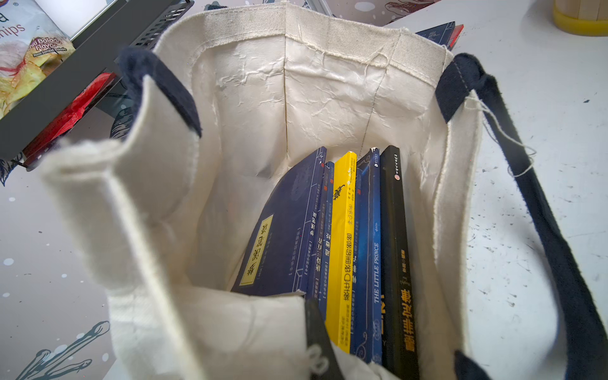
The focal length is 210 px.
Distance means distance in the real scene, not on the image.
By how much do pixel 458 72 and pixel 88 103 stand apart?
0.506m

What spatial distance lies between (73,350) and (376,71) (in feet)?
2.709

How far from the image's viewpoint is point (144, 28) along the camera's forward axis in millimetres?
377

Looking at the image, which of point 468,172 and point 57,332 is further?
point 57,332

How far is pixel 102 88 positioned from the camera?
1.174ft

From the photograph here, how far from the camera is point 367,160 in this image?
0.835 ft

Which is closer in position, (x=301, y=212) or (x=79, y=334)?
(x=301, y=212)

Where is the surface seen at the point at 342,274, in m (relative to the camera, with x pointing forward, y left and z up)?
(0.188, -0.035, -0.074)

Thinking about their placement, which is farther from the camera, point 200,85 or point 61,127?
point 61,127

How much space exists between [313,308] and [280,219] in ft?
0.641

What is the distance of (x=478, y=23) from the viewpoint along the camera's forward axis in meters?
0.368

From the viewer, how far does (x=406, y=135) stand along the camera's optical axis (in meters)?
0.217

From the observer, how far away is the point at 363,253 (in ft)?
0.641

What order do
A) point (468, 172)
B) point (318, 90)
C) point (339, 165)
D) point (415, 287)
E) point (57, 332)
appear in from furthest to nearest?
point (57, 332) > point (339, 165) > point (318, 90) > point (415, 287) > point (468, 172)

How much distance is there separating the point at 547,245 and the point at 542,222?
18mm

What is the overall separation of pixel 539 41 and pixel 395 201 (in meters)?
0.302

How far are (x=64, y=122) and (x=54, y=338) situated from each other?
47.6 centimetres

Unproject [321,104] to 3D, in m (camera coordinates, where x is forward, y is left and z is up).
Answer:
(0.255, -0.022, 0.091)

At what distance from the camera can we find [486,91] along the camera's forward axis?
13.5 centimetres

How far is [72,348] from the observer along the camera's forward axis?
500mm

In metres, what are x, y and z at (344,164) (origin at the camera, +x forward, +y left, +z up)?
(0.265, -0.052, 0.025)

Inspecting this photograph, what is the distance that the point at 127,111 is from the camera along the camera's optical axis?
19.93 inches

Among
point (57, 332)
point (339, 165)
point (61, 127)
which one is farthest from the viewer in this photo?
point (57, 332)
